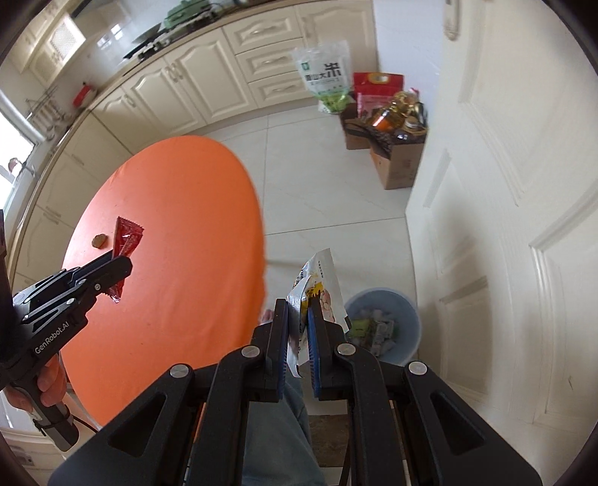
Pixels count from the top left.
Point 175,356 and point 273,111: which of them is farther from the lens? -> point 273,111
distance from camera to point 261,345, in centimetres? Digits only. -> 7.9
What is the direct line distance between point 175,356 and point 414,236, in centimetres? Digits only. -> 87.6
